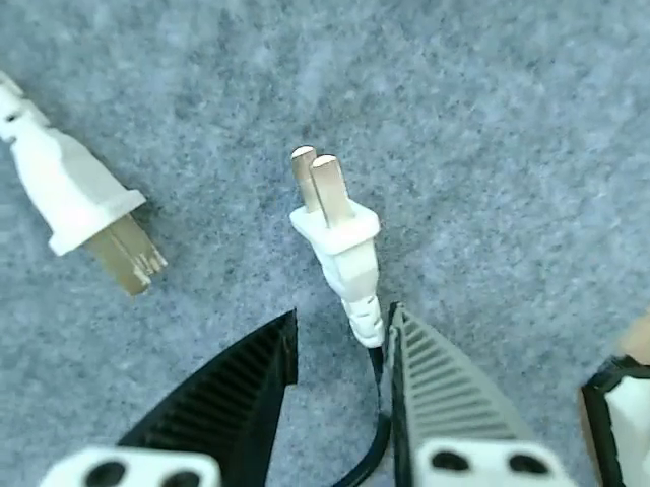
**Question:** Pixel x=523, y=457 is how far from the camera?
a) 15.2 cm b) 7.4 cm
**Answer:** b

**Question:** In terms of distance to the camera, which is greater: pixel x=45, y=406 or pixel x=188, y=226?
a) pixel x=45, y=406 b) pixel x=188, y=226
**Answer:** a

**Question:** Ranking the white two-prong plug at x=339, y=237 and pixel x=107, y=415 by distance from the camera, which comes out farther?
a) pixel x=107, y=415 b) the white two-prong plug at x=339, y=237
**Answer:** a

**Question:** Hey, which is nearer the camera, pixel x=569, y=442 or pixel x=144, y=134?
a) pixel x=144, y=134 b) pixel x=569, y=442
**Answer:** a

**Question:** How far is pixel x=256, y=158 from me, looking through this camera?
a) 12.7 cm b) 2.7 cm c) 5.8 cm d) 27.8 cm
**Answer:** a

